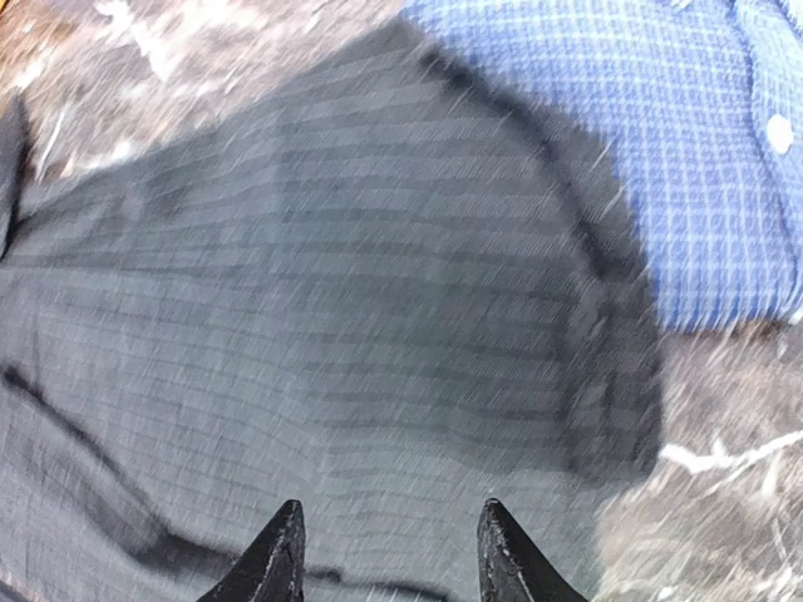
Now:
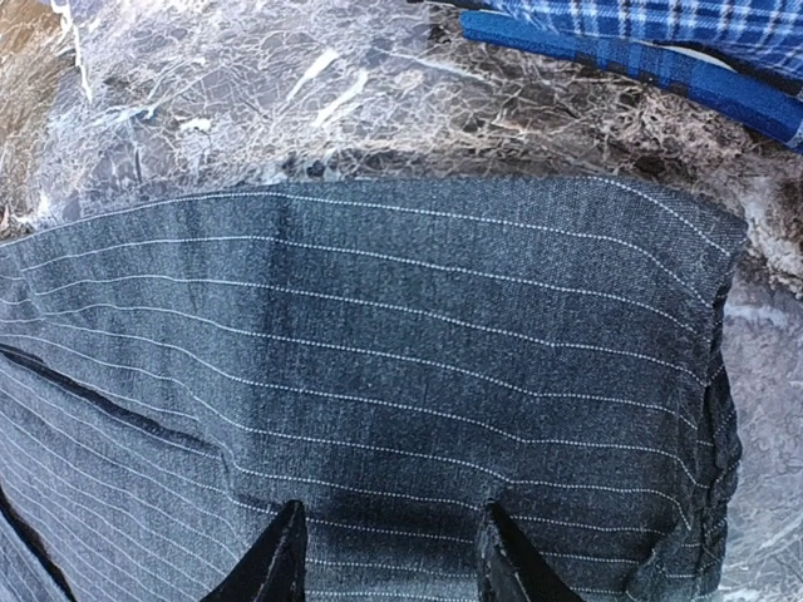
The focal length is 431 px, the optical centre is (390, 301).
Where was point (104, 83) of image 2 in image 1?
[177, 69]
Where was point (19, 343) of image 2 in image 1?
[87, 257]
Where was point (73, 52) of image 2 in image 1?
[136, 45]
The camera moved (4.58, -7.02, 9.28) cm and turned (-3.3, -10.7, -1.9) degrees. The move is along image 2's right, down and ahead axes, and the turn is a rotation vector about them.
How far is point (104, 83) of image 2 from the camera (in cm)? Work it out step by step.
Same point in image 1: (177, 69)
Lens distortion: too large to triangulate
Estimated depth ≈ 15.8 cm
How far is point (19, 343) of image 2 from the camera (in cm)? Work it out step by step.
Same point in image 1: (87, 257)
Lens distortion: too large to triangulate
Estimated depth ≈ 16.6 cm
